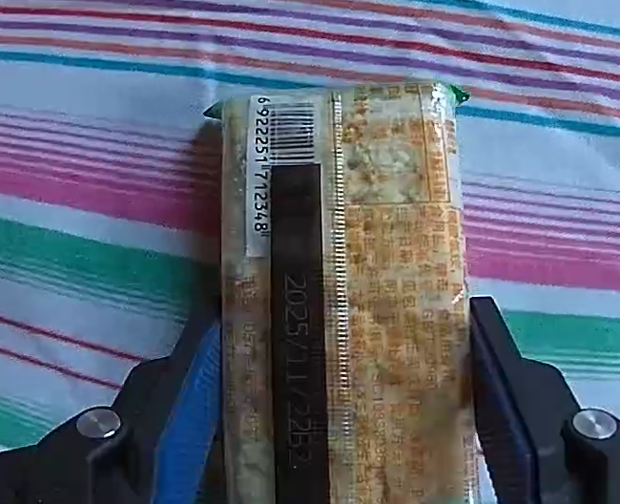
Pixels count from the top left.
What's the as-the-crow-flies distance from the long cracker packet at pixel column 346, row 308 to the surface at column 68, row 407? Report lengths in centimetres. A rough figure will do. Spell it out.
Eight centimetres

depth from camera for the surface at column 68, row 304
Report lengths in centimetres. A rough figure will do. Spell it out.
Fourteen centimetres

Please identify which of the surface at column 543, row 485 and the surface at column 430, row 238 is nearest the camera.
The surface at column 543, row 485

